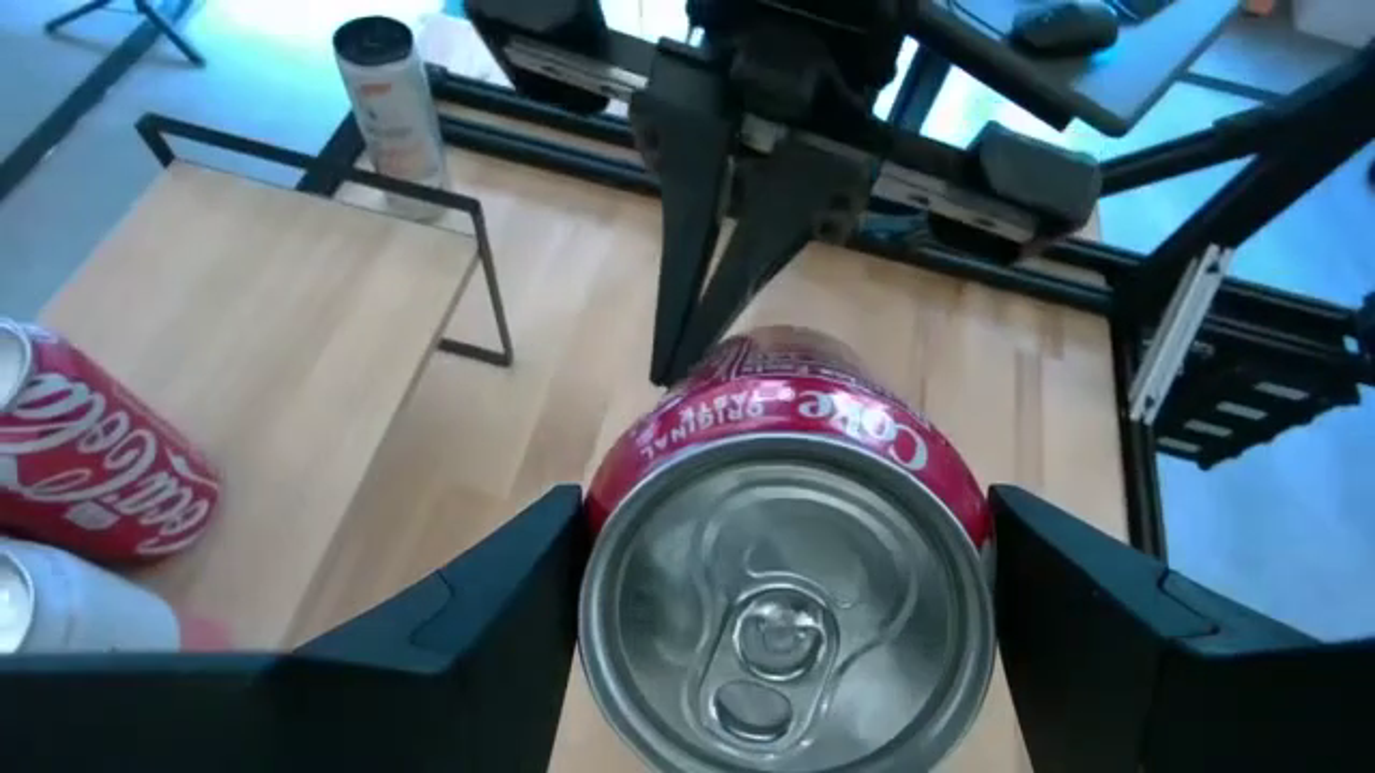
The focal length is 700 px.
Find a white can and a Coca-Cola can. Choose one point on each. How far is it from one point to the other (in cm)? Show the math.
White can: pixel (74, 610), depth ≈ 20.4 cm
Coca-Cola can: pixel (785, 621), depth ≈ 9.2 cm
Offset in the image plane ≈ 19.9 cm
Depth offset = 20.4 − 9.2 = 11.2 cm
Straight-line distance = √(offset in the image plane² + depth offset²) = √(19.9² + 11.2²) = 22.8 cm
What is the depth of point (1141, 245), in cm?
68.3
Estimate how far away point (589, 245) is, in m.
0.62
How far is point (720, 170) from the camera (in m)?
0.20
